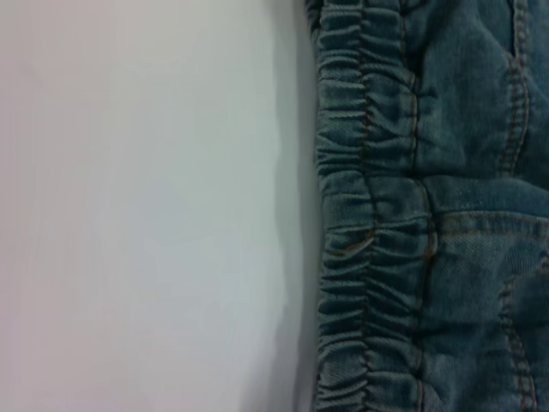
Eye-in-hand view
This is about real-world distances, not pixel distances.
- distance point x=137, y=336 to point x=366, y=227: 9.5 cm
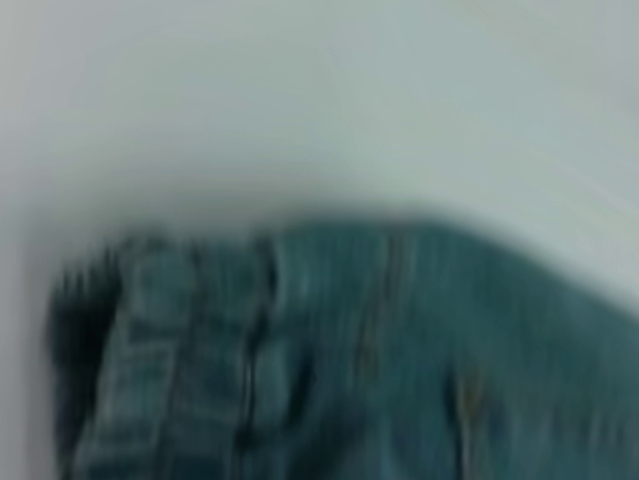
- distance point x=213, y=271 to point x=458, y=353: 9.4 cm
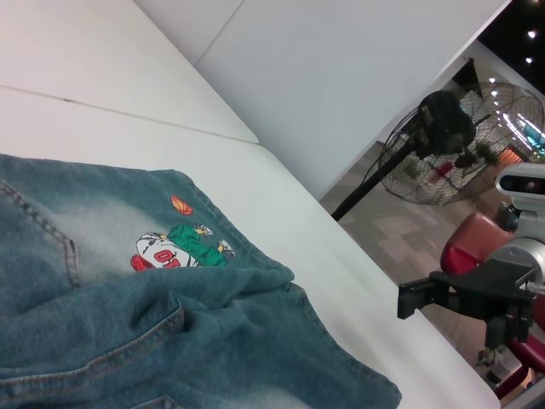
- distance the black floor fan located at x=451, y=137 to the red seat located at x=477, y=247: 37.4 cm
